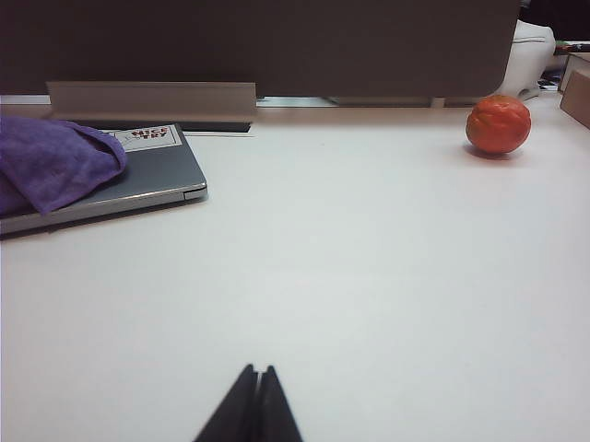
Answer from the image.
Could you check if the surface at <103, 38> is closer to the camera than 100 cm?
A. No
B. Yes
B
distance camera the surface at <484, 87>
A. 21.4 cm
B. 39.4 cm
C. 11.6 cm
D. 72.7 cm
D
What distance separates the surface at <549, 331> from the camera?
A. 29.8 cm
B. 19.1 cm
A
Along the viewing direction, how far away is the surface at <312, 261>?
A. 37.0 cm
B. 17.3 cm
A
closer one? the surface at <177, 319> / the surface at <66, 258>
A. the surface at <66, 258>
B. the surface at <177, 319>
B
Along the viewing direction, how far away is the surface at <129, 323>?
A. 30.7 cm
B. 59.6 cm
C. 8.2 cm
D. 15.8 cm
A
Report the point-to-point distance between the surface at <177, 319> and the surface at <103, 38>.
A. 59.7 cm
B. 31.7 cm
C. 16.8 cm
A
how far apart the surface at <66, 258> and the surface at <549, 331>
A. 8.3 cm
B. 39.6 cm
C. 18.2 cm
B
